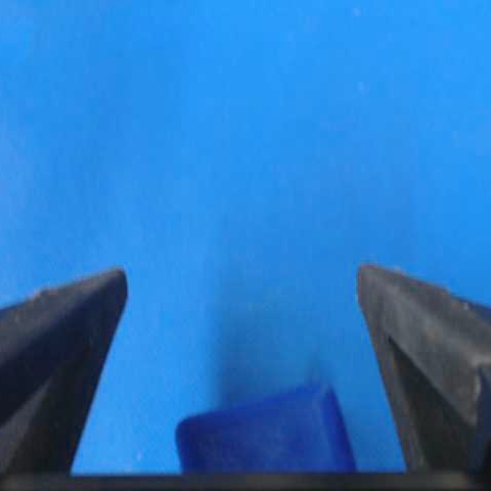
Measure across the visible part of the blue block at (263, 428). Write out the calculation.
Physical size ≈ 4.0 cm
Edge pixels: (176, 431), (344, 427)
Size in pixels = √((344 − 176)² + (431 − 427)²) = 168 px
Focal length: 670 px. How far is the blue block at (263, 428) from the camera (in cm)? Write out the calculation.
Distance from the camera = focal length × physical size / size in pixels = 670 × 4.0 / 168 = 16.0 cm
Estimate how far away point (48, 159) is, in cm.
22.9
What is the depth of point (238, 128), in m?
0.230
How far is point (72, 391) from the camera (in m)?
0.129
